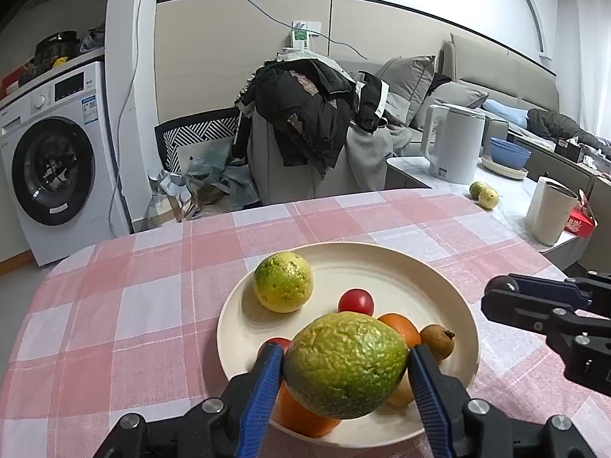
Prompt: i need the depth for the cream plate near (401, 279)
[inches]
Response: Approx. 11.0 in.

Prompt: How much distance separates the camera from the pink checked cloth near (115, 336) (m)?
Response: Approx. 0.205 m.

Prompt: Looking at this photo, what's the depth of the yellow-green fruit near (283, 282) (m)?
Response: Approx. 0.216 m.

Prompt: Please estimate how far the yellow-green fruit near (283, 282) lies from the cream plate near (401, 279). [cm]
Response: Approx. 11.9 cm.

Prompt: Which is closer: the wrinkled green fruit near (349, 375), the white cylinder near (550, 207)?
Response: The wrinkled green fruit.

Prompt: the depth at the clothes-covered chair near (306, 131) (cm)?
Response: Approx. 90.2 cm.

